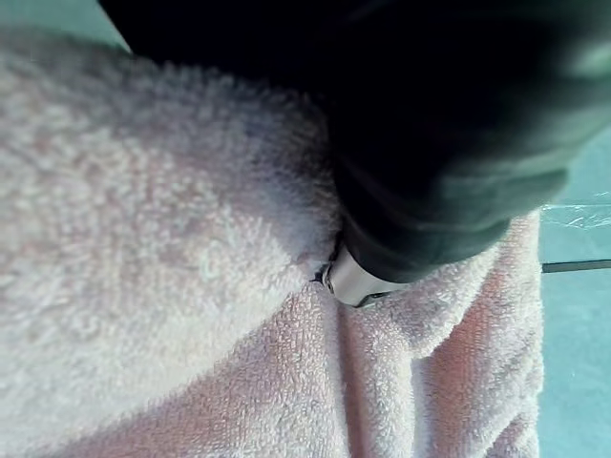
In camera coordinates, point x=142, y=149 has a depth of 65 mm.
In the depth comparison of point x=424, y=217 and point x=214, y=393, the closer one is point x=424, y=217.
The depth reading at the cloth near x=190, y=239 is 78 mm.
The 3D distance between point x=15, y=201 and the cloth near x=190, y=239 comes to 35 mm.
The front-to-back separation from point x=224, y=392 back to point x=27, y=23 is 27 mm.
